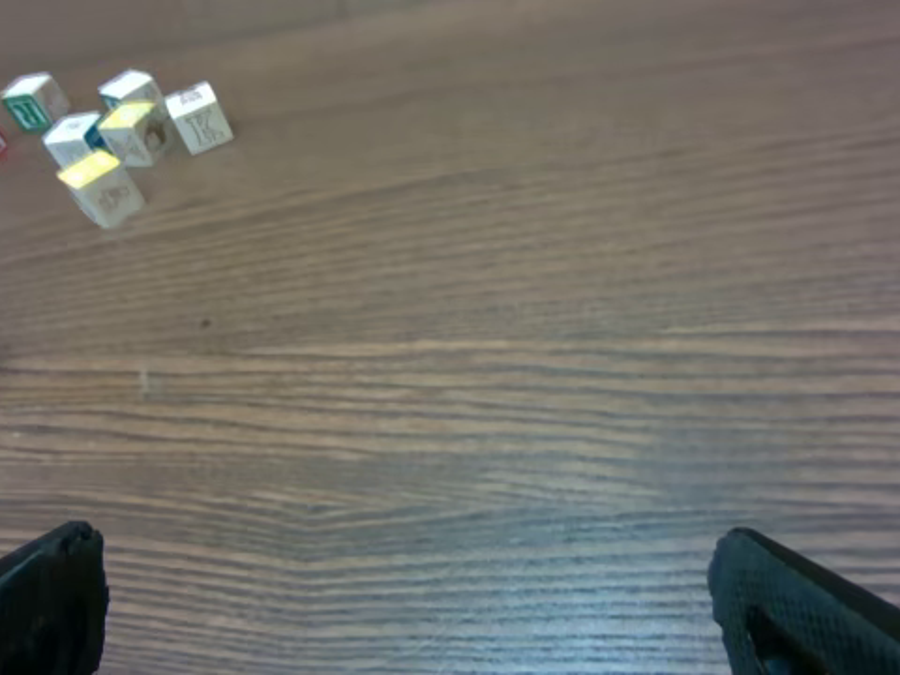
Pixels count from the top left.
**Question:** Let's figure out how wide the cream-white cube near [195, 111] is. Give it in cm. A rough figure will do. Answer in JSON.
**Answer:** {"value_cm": 3}

